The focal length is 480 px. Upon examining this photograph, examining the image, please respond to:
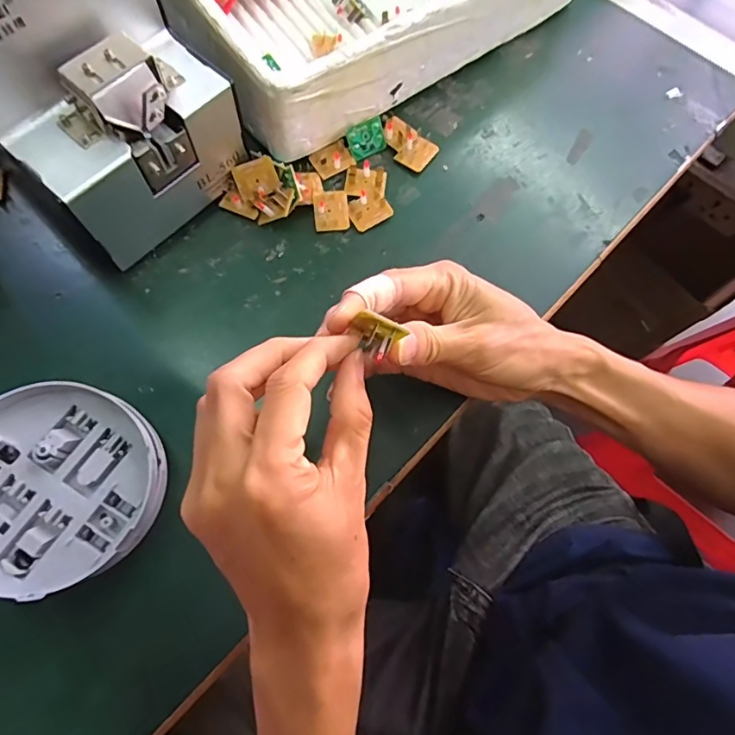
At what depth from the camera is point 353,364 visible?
215 mm

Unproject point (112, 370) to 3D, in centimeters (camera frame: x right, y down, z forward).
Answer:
(-16.4, 0.2, 30.8)

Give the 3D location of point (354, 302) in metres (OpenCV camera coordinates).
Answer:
(-0.006, -0.030, 0.221)

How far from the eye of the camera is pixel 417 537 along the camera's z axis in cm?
100.5

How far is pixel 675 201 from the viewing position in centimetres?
70.7

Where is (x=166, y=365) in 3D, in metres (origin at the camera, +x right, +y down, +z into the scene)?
(-0.130, -0.001, 0.311)

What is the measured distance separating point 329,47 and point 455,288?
0.818ft

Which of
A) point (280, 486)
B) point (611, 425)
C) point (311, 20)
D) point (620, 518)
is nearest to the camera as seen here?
point (280, 486)

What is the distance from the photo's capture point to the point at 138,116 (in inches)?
10.69

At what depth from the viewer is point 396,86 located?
1.187ft

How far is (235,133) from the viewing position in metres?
0.322

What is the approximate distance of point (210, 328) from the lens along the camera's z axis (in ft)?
1.055

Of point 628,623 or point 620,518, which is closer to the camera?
point 628,623

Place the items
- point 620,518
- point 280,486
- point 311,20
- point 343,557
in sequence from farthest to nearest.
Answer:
point 620,518 → point 311,20 → point 343,557 → point 280,486

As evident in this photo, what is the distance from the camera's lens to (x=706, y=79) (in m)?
0.408

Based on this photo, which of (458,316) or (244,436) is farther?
(458,316)

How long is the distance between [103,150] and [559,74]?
370mm

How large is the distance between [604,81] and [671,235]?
1.407 ft

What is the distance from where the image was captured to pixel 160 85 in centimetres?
27.1

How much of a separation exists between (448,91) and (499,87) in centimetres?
4.4

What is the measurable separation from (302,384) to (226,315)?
15.6 centimetres

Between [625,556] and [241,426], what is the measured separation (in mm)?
401

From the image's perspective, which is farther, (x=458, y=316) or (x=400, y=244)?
(x=400, y=244)
